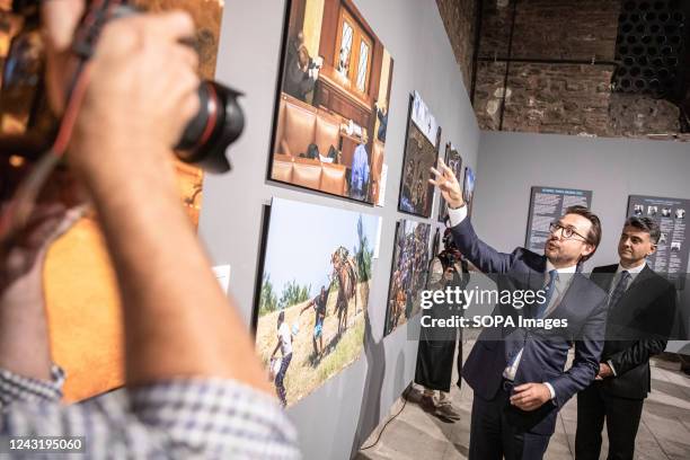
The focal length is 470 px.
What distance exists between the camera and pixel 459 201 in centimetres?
260

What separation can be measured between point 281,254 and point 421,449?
266cm

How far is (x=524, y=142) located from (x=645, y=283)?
4.90 m

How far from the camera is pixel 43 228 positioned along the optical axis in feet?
1.58

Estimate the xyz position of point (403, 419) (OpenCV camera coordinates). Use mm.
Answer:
(496, 1623, 4012)

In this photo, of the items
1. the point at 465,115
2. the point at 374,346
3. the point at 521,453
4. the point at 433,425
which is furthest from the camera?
the point at 465,115

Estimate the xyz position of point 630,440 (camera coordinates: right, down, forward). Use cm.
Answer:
(174, 128, 286)

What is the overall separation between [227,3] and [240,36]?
88 mm

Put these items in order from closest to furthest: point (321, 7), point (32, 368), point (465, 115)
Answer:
point (32, 368), point (321, 7), point (465, 115)

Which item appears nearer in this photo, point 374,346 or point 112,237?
point 112,237

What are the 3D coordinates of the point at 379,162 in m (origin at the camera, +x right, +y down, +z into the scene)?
(0.18, -0.34, 2.41)

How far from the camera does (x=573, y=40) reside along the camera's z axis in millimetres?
7988

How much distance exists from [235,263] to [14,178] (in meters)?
0.94

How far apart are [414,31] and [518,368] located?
2.04 meters

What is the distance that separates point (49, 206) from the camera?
0.47 metres

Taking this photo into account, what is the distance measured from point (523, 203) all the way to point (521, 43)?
9.51 ft

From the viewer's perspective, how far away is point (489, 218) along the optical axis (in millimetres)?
7688

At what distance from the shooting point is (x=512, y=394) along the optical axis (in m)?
2.33

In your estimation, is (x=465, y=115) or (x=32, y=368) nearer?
(x=32, y=368)

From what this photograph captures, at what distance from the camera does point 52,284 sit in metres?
0.80

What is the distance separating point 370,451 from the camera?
3322 mm

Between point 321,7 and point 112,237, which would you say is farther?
point 321,7

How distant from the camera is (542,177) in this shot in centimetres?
746
